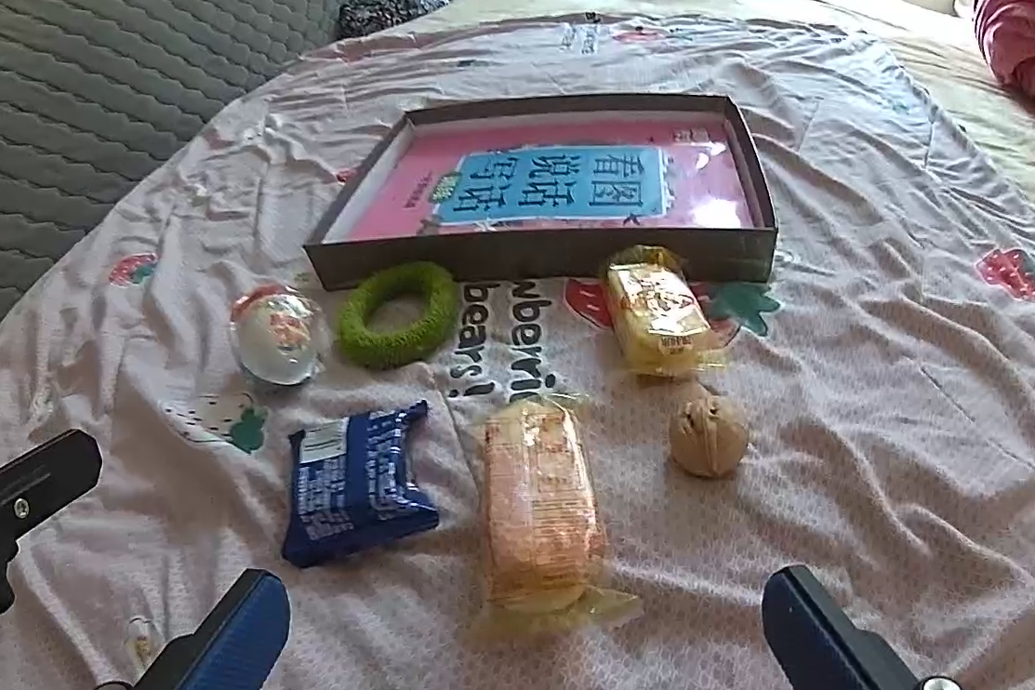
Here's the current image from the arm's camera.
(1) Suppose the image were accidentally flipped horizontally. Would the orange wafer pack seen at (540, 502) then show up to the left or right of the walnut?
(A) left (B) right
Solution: B
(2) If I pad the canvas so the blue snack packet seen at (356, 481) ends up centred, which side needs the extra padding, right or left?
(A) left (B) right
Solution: A
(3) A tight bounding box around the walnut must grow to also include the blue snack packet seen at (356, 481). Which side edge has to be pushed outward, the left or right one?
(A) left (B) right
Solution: A
